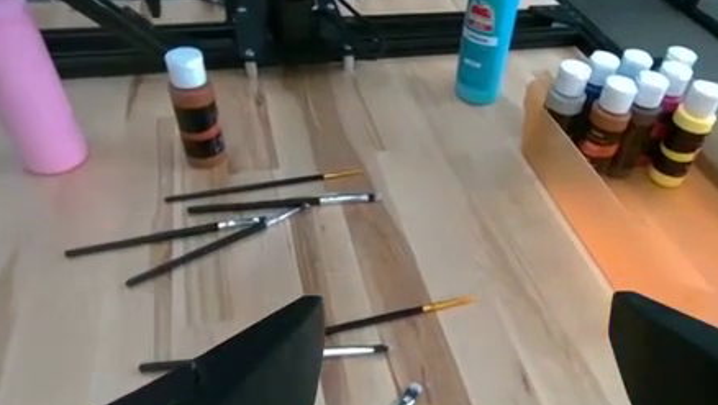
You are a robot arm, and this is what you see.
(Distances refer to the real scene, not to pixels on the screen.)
A straight line from the point at (615, 182) to the point at (86, 354) would be 44.6 cm long.
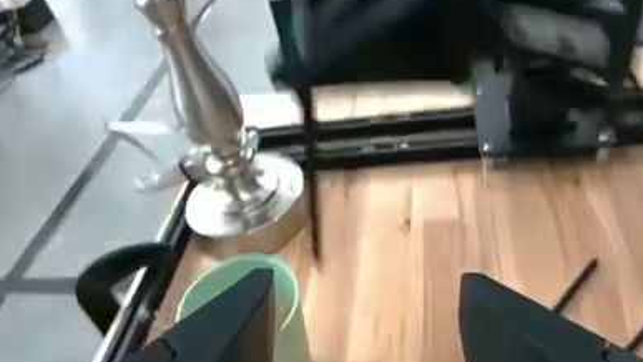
A straight line from the point at (236, 148) to the point at (579, 118) would be 34.0 cm long.
